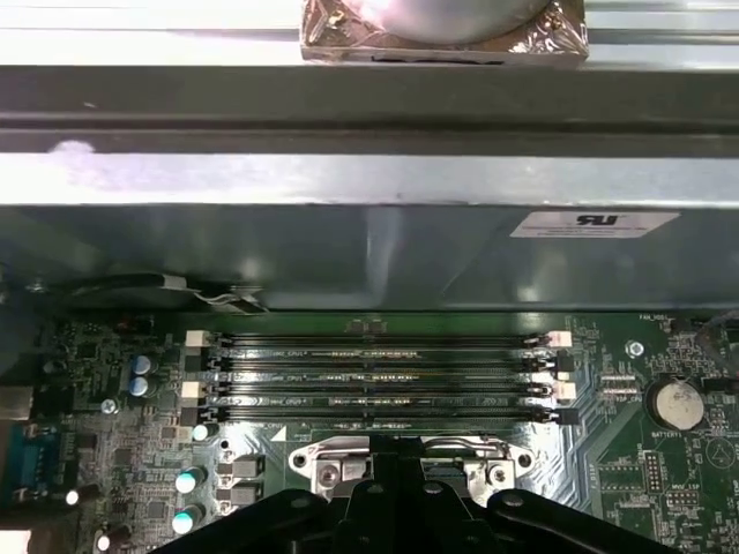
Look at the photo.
which of point <708, 328> and point <69, 266> does the camera see from farther away
point <708, 328>
which of point <484, 141> and point <134, 472> does the camera see from farther away
point <134, 472>
which of point <343, 148> and point <161, 283> does the camera see from farther away
point <161, 283>
